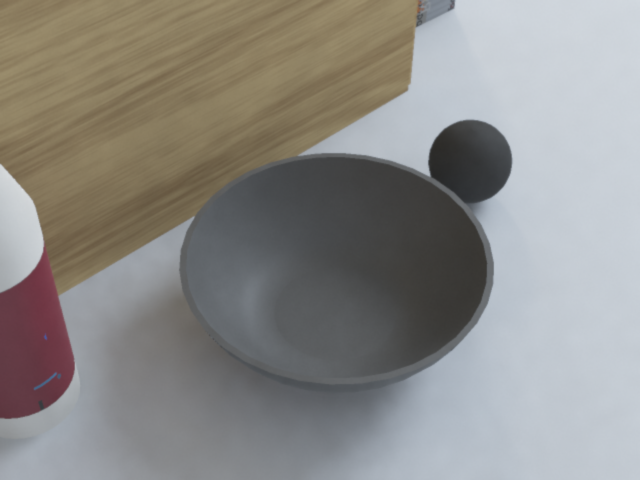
Operator: Depth of the ball at (471,160) from the viewer?
Robot: Around 20.5 inches
Operator: What's the z-distance of point (42,406) from the camera?
Robot: Around 17.4 inches
Operator: Let me know the depth of the bowl at (336,271).
Robot: Around 20.2 inches
Operator: At what distance from the camera does point (357,343) appear?
Robot: Around 19.0 inches
Operator: Estimate how far from the lens point (314,122) is.
Robot: Around 22.5 inches
Operator: Camera-to-point (65,295) range?
Robot: Around 19.9 inches
Operator: Straight-line distance, the bowl at (336,271) to the ball at (471,160)?
Robot: Around 3.4 inches
Operator: Tell me the distance from the viewpoint to point (598,342).
Robot: Around 19.3 inches
